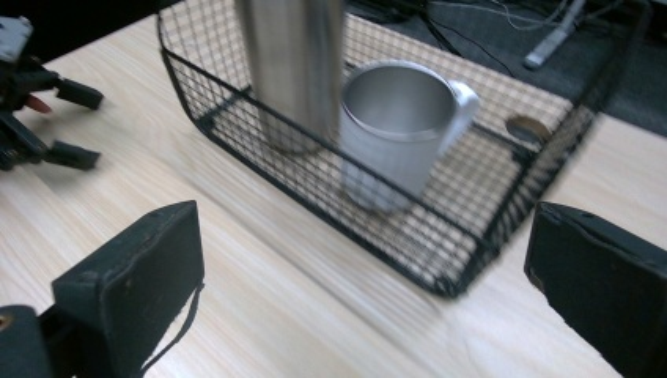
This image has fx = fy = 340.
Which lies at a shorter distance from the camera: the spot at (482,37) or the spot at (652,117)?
spot at (652,117)
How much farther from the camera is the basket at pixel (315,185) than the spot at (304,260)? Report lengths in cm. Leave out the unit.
4.4
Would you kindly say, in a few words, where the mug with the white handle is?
Inside the black wire basket
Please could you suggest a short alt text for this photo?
Robot gripper facing a wire basket with drinkware
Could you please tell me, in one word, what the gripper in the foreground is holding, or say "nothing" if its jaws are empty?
Nothing
